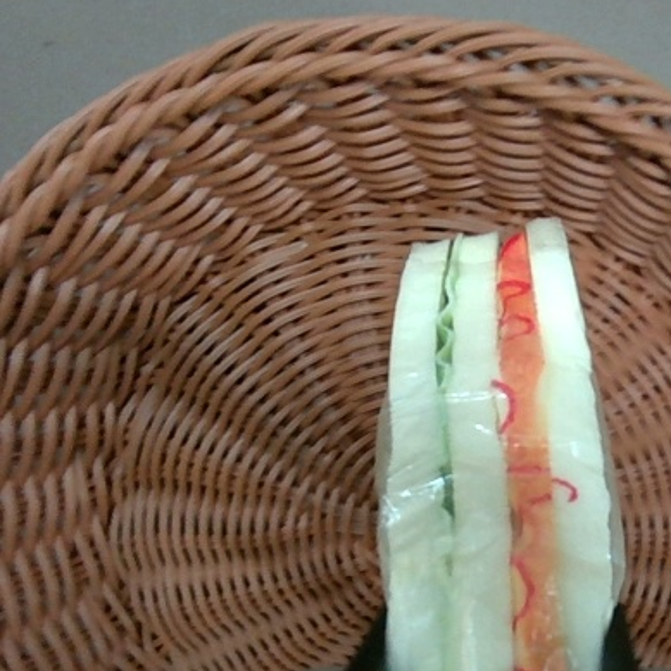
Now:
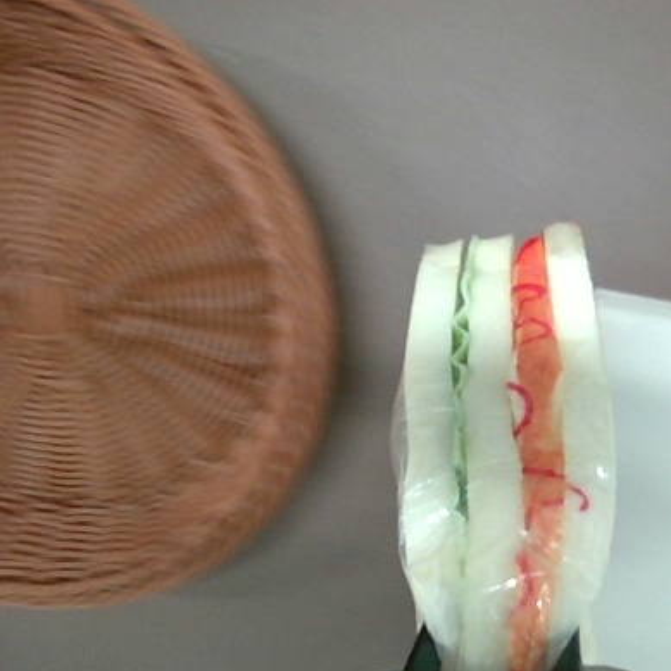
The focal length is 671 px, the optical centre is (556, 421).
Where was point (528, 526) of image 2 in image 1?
moved
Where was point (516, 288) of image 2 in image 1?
moved
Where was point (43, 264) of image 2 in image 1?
hidden
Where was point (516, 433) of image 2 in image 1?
moved
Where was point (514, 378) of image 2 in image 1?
moved
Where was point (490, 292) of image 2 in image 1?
moved
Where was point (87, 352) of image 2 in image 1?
hidden
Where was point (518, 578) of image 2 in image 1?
moved
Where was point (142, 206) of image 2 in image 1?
[631, 451]
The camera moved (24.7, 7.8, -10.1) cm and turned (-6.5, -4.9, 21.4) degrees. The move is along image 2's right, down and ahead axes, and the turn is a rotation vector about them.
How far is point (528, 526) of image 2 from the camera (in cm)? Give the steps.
Match in image 1: it moved, so can't triangulate
Depth ≈ 12.8 cm
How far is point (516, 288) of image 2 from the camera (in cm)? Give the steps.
Match in image 1: it moved, so can't triangulate
Depth ≈ 14.5 cm
